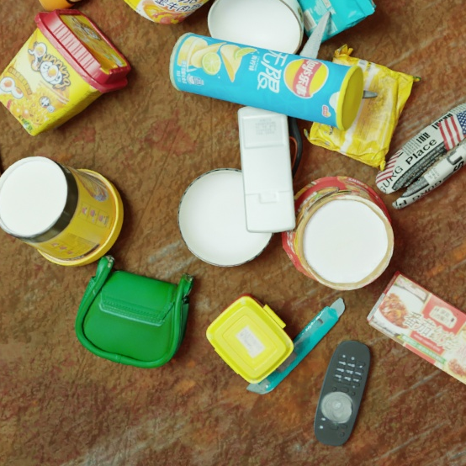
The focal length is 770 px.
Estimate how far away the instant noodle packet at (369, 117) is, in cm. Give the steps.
Edge pixels: (378, 64), (342, 154)
Physical size ≈ 11.9 cm
Size in pixels = √((378 - 342)² + (154 - 64)²) = 97 px
Distance from the camera = focal length × physical size / size in pixels = 770 × 11.9 / 97 = 94.5 cm
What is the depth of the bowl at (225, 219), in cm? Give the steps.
Edge pixels: (199, 176), (243, 264)
Physical size ≈ 11.9 cm
Size in pixels = √((243 - 199)² + (264 - 176)²) = 98 px
Distance from the camera = focal length × physical size / size in pixels = 770 × 11.9 / 98 = 93.5 cm
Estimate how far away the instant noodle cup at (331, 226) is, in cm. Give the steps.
Edge pixels: (339, 175), (339, 290)
Physical size ≈ 13.7 cm
Size in pixels = 290 - 175 = 115 px
Distance from the camera = focal length × physical size / size in pixels = 770 × 13.7 / 115 = 91.7 cm
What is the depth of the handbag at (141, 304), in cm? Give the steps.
Edge pixels: (80, 302), (185, 328)
Physical size ≈ 13.2 cm
Size in pixels = √((185 - 80)² + (328 - 302)²) = 108 px
Distance from the camera = focal length × physical size / size in pixels = 770 × 13.2 / 108 = 94.1 cm
